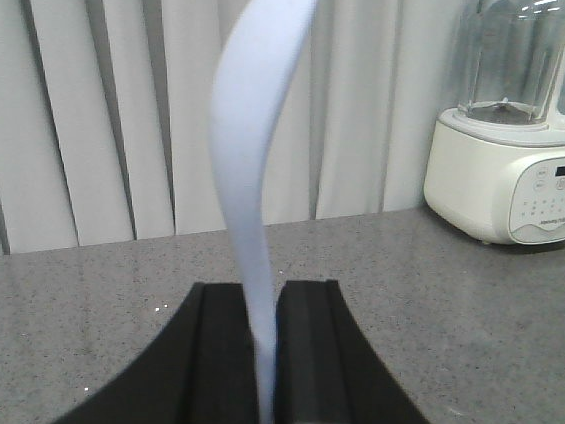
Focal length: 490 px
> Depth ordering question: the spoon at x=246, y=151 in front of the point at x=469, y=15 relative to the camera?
yes
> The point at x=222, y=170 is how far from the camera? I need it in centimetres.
8.4cm
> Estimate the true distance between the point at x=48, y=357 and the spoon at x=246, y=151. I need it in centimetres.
54.5cm
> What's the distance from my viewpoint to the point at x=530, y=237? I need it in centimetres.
72.9cm
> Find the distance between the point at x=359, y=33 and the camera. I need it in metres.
0.729m
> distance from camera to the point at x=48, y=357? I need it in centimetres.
53.7cm
